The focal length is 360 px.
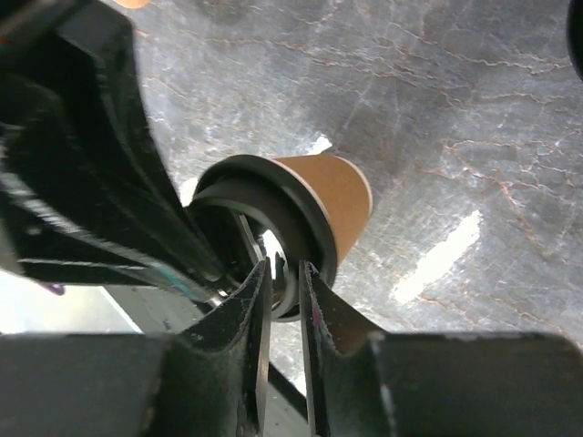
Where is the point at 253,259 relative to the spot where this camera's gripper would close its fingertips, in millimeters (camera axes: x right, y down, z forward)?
(-16, -1, 25)

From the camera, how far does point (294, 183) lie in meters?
0.157

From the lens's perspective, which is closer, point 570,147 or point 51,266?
point 51,266

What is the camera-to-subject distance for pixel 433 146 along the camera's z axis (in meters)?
0.210

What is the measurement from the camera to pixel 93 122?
0.113 meters

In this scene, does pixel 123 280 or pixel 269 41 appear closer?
pixel 123 280

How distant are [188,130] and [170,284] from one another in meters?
0.186

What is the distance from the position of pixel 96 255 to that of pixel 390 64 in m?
0.185

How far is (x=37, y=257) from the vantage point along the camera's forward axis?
135 millimetres

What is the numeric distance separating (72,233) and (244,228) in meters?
0.074

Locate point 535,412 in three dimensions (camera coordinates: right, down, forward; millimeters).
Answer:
(21, 16, 30)

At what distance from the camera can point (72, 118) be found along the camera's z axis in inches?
4.49

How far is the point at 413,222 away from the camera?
0.231m

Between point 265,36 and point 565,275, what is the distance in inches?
9.27

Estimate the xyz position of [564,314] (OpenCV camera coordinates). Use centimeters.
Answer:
(15.7, 5.5, 20.2)

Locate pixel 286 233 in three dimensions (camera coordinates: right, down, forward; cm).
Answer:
(-0.1, 0.6, 15.2)

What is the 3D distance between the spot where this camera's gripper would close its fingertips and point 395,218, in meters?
0.115

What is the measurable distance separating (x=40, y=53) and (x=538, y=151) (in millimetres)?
216

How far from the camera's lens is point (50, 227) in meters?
0.134

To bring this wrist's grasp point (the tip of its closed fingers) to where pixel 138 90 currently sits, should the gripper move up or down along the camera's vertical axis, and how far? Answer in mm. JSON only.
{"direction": "up", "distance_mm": 64}

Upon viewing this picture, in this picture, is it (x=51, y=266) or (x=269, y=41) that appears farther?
(x=269, y=41)

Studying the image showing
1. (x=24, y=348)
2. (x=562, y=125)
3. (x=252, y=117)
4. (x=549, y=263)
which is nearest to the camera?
(x=24, y=348)

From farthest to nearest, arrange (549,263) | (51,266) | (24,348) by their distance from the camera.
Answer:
(549,263)
(51,266)
(24,348)

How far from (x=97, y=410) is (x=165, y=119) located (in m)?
0.321

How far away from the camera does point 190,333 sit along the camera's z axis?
0.253 feet

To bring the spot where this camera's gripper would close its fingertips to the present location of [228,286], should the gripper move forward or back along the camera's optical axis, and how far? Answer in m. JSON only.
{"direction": "forward", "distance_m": 0.030}

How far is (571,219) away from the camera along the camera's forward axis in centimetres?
18.6
